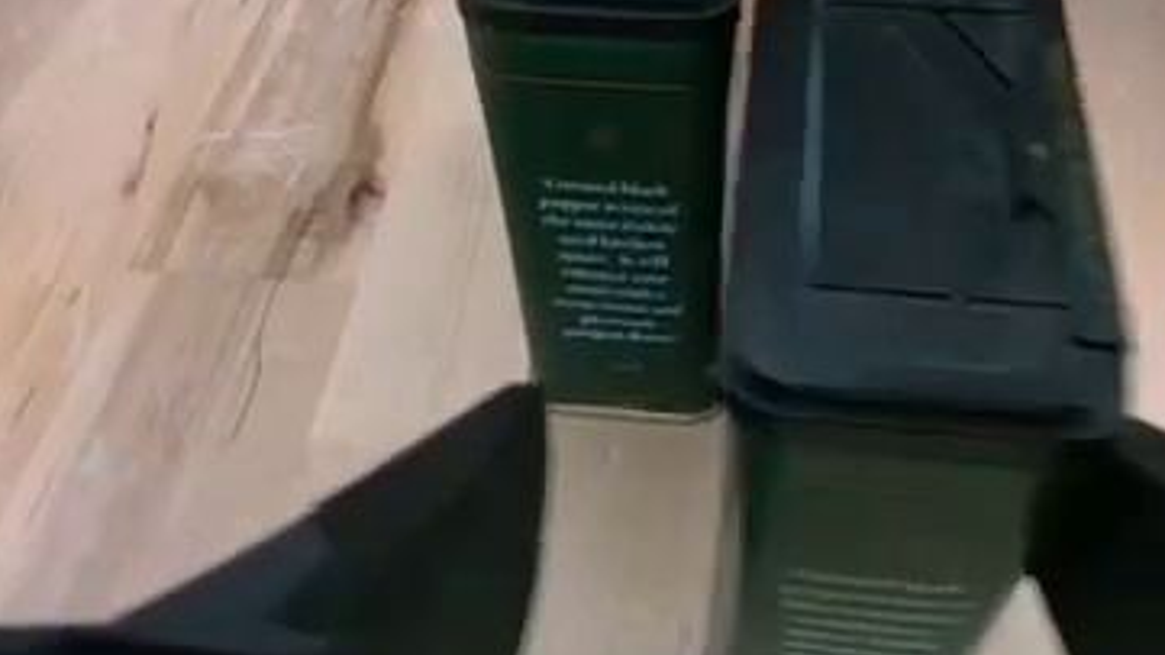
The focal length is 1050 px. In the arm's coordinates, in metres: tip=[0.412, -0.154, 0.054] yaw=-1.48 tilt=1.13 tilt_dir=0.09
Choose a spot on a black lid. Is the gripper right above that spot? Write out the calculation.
Black lid: pixel (918, 272)
Where the gripper would land: (755, 440)
Offset right in the picture ≈ 0.011 m
Offset up in the picture ≈ -0.006 m, ignoring height (the point only appears above the landing spot because of the viewpoint)
Picture right, in the arm's axes = (cos(yaw), sin(yaw)) = (cos(-1.48), sin(-1.48)) = (0.091, -0.996)
Picture up, in the arm's axes = (-sin(yaw), cos(yaw)) = (0.996, 0.091)
Move = offset right × picture right + offset up × picture up = 0.011 × (0.091, -0.996) + (-0.006) × (0.996, 0.091) = (-0.005, -0.012) m
Target = tip + move = (0.412, -0.154) + (-0.005, -0.012) = (0.407, -0.166) m
Length of the move = √((-0.005)² + (-0.012)²) = 0.013 m
Lined up (within 0.02 m)? 0.013 < 0.02, so yes
